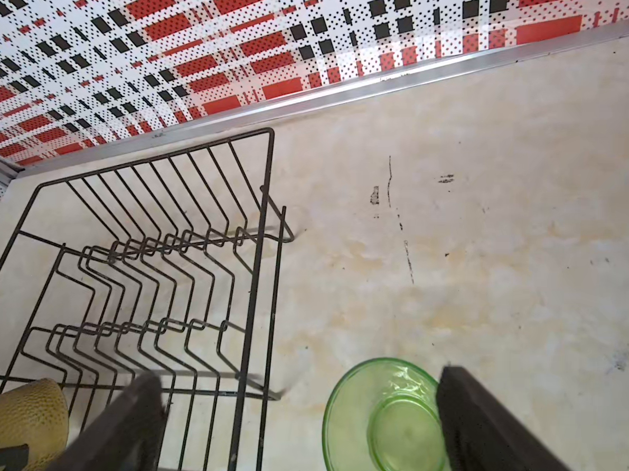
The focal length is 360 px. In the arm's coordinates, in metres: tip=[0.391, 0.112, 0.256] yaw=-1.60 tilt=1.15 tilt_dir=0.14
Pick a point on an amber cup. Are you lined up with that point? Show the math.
Amber cup: at (6, 422)
Going straight down, the gripper lands at: (408, 454)
Error right in the image ≈ -0.311 m
Error up in the image ≈ 0.024 m
Image right, in the arm's axes = (cos(yaw), sin(yaw)) = (cos(-1.60), sin(-1.60)) = (-0.029, -1.000)
Image up, in the arm's axes = (-sin(yaw), cos(yaw)) = (1.000, -0.029)
Move = error right × image right + error up × image up = -0.311 × (-0.029, -1.000) + 0.024 × (1.000, -0.029) = (0.033, 0.310) m
Goal = tip + move = (0.391, 0.112) + (0.033, 0.310) = (0.424, 0.422) m
Distance to move = √(0.033² + 0.310²) = 0.312 m
Lined up (within 0.02 m)? 0.312 ≥ 0.02, so no
